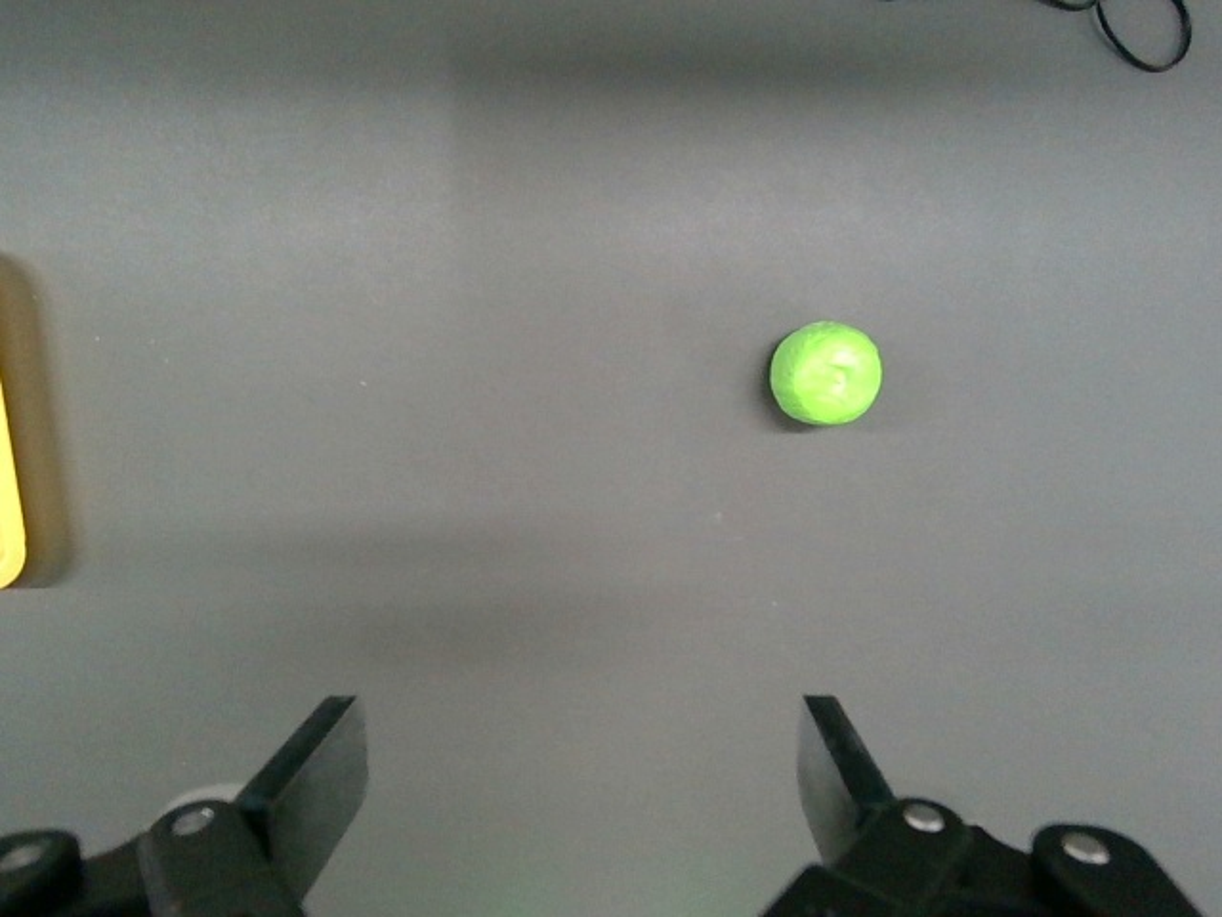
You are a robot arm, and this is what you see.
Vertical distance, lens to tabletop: 56.0 centimetres
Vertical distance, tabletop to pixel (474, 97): 0.0 centimetres
